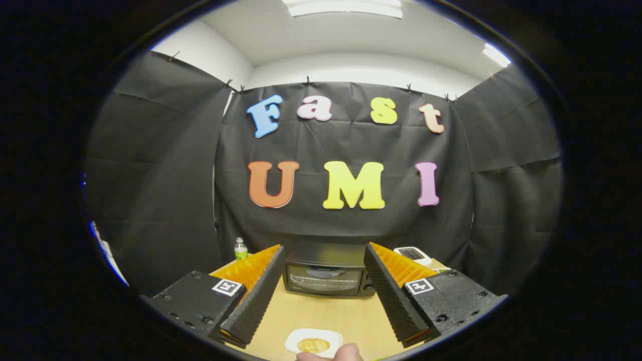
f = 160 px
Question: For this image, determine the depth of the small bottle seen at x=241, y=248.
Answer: It's 58.6 centimetres away.

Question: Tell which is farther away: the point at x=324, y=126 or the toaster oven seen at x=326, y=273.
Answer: It would be the point at x=324, y=126.

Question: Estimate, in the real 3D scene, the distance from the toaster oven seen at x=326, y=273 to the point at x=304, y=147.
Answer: Around 77.1 centimetres.

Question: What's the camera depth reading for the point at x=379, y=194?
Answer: Close to 87.6 centimetres.

